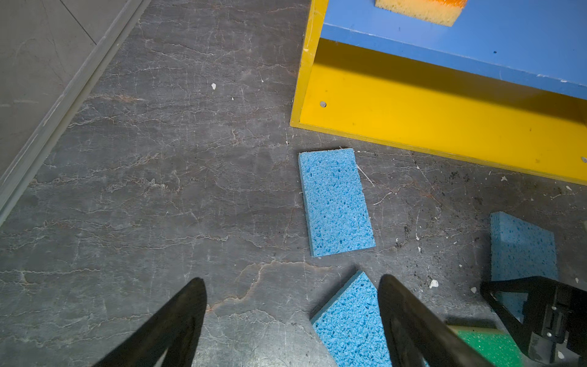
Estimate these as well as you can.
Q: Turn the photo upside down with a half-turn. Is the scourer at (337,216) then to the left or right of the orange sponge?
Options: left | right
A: right
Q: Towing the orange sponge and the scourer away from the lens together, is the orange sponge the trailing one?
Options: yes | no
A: yes
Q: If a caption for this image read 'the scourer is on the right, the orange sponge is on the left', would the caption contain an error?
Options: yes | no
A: yes
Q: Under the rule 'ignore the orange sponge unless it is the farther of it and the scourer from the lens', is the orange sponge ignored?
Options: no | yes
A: yes
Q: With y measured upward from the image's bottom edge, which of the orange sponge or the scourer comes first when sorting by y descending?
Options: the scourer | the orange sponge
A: the orange sponge
